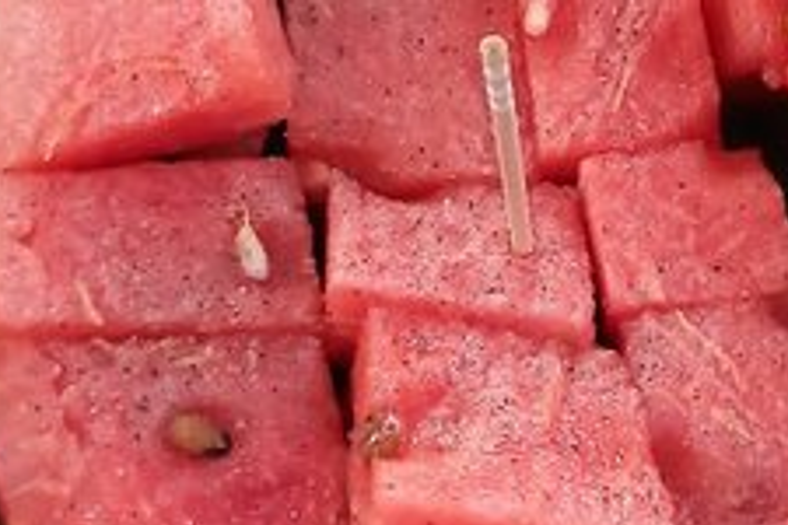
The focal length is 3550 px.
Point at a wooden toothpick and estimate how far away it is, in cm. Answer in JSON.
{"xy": [509, 141], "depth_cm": 40.1}
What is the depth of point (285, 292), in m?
0.413
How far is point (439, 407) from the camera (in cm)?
40.3
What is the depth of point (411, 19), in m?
0.428
